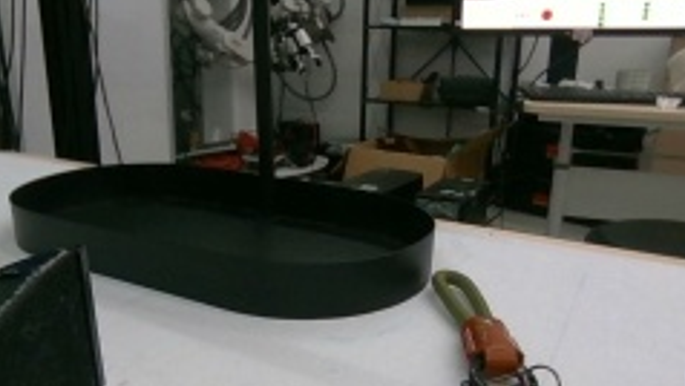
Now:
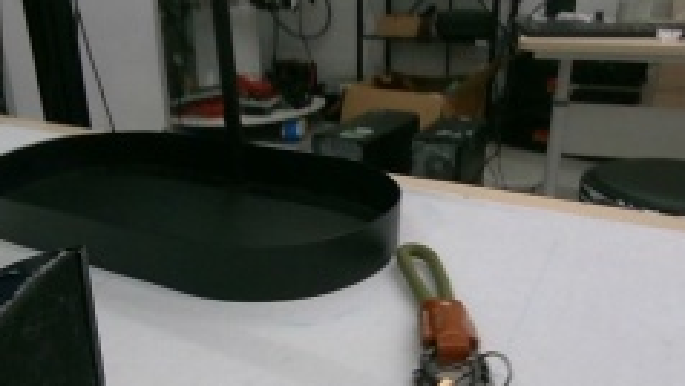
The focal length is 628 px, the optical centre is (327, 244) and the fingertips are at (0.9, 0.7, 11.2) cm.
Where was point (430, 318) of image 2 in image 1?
[473, 335]
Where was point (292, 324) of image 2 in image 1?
[334, 339]
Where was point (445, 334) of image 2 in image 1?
[491, 348]
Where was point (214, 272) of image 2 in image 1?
[255, 290]
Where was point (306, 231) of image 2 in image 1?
[341, 254]
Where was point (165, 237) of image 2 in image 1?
[209, 254]
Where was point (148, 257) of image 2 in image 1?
[189, 276]
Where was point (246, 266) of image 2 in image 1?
[288, 283]
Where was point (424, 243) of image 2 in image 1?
[457, 270]
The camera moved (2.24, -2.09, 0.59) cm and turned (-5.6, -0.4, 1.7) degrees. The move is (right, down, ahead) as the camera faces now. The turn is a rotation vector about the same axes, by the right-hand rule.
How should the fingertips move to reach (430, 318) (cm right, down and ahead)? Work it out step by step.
Match in image 1: (473, 335)
Lens distortion: small
Corrected for the turn = (473, 335) rotated by (5.6, 0.4, -1.7) degrees = (478, 269)
Disparity in y = 269 - 318 = -49 px
Pixels from centre = 269 - 244 = 25 px
Depth = (focal length * move down - pixels from centre * move ahead) / disparity = (628 * (-2.09) - 25 * 0.59) / (-49) = (-1312.52 - 14.75) / (-49) = -1327.27 / (-49) = 27.1 cm
Right of the camera = (x - centre x) * depth / focal length = (430 - 327) * 27.1 / 628 = 4.4 cm
Down from the camera = (y - centre y) * depth / focal length = (318 - 244) * 27.1 / 628 = 3.2 cm
From the fingertips = (right, down, depth) - fingertips = (4.4, 3.2, 27.1) - (0.9, 0.7, 11.2) = (3.5, 2.5, 15.9) cm
Would the fingertips close on that exact spot? no
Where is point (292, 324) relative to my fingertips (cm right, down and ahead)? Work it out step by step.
Match in image 1: (334, 339)
Lens distortion: small
Corrected for the turn = (334, 339) rotated by (5.6, 0.4, -1.7) degrees = (340, 277)
Disparity in x = 340 - 292 = 48 px
Pixels from centre = 340 - 327 = 13 px
Depth = (focal length * move right - pixels from centre * move ahead) / disparity = (628 * 2.24 - 13 * 0.59) / 48 = (1406.72 - 7.67) / 48 = 1399.05 / 48 = 29.1 cm
Right of the camera = (x - centre x) * depth / focal length = (292 - 327) * 29.1 / 628 = -1.6 cm
Down from the camera = (y - centre y) * depth / focal length = (324 - 244) * 29.1 / 628 = 3.7 cm
From the fingertips = (right, down, depth) - fingertips = (-1.6, 3.7, 29.1) - (0.9, 0.7, 11.2) = (-2.5, 3.0, 17.9) cm
Would the fingertips close on that exact spot? no
